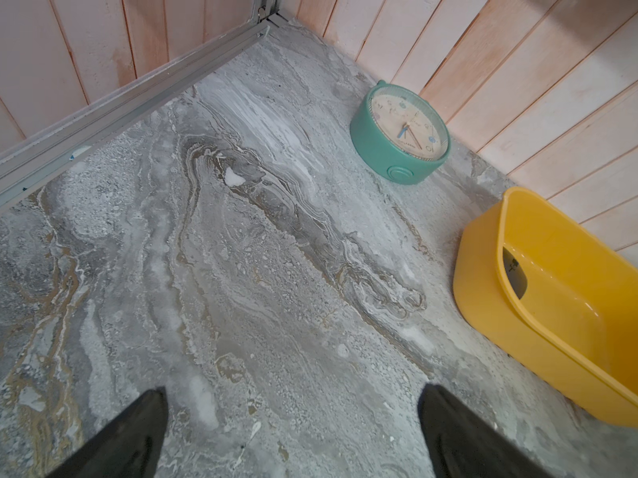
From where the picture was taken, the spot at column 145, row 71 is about 31.7 cm away.
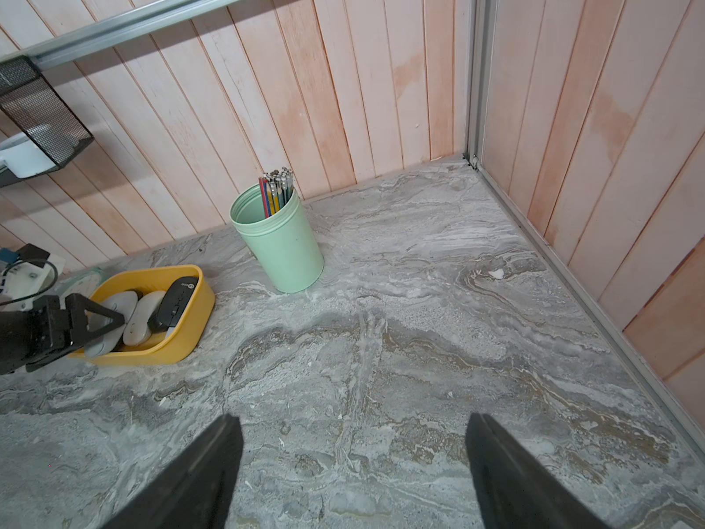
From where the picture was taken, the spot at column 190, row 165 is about 66.4 cm away.
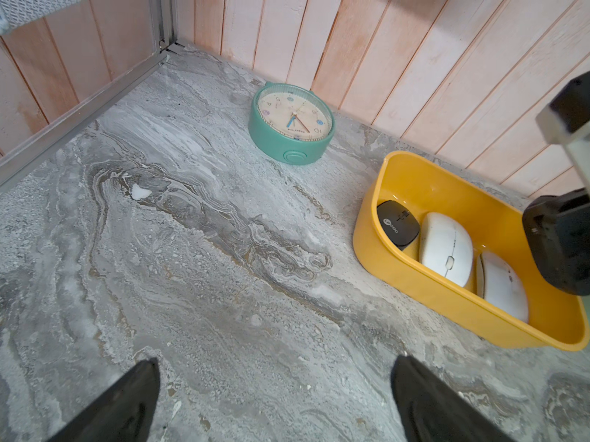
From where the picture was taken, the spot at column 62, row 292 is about 18.9 cm away.
